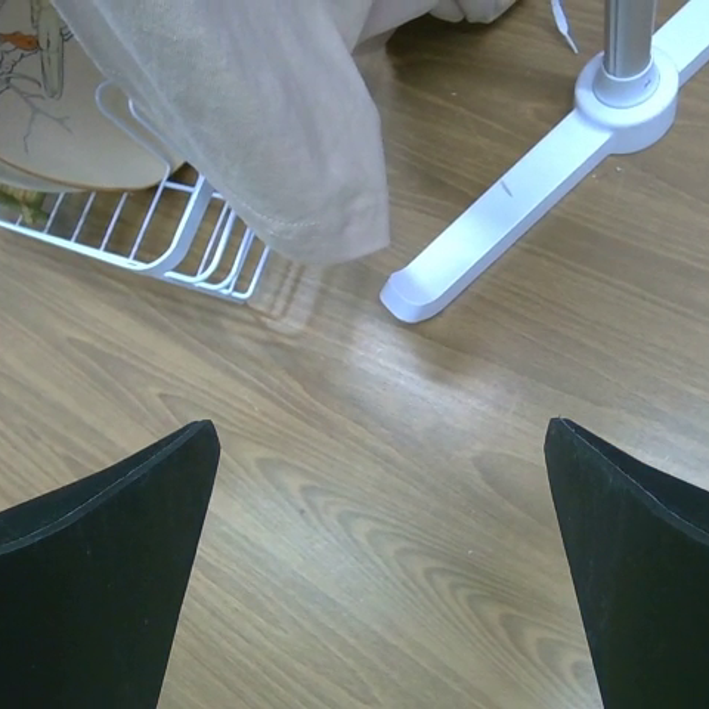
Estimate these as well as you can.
(1) In which direction, right or left, would the bird-painted plate near (x=8, y=73) travel across the frame if it were brought toward the middle?
Solution: right
(2) Would a gripper starting at the left edge of the image have more or less risk of hitting the bird-painted plate near (x=8, y=73) than one at the right edge?
Solution: more
